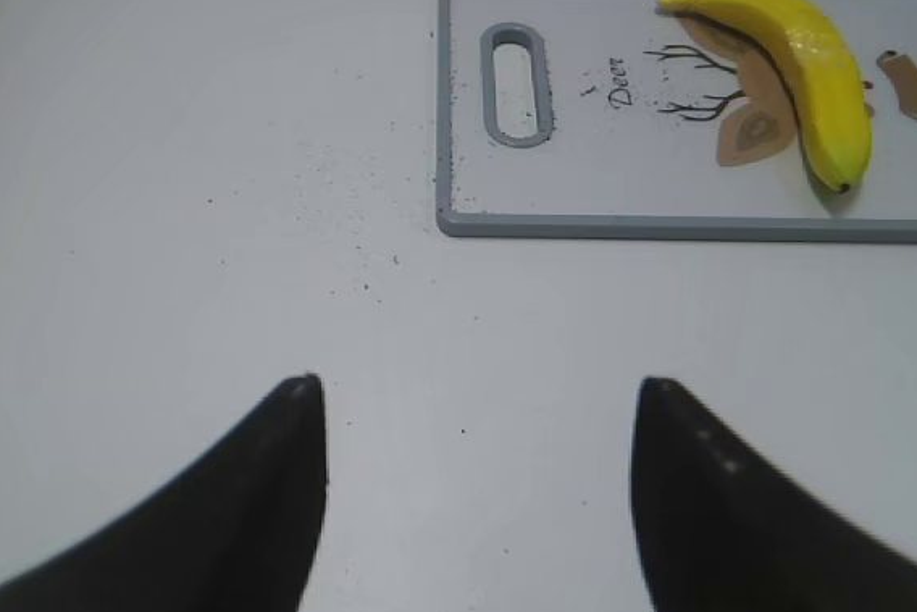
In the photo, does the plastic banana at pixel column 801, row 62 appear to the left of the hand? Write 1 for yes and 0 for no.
0
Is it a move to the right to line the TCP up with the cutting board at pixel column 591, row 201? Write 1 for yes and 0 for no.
1
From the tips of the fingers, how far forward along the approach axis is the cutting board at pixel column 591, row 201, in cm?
30.2 centimeters or so.
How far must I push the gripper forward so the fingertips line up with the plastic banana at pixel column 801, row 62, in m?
0.358 meters along the approach axis.
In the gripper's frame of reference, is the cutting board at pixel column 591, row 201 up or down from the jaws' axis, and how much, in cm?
It's 6.4 centimeters down in the gripper's frame.
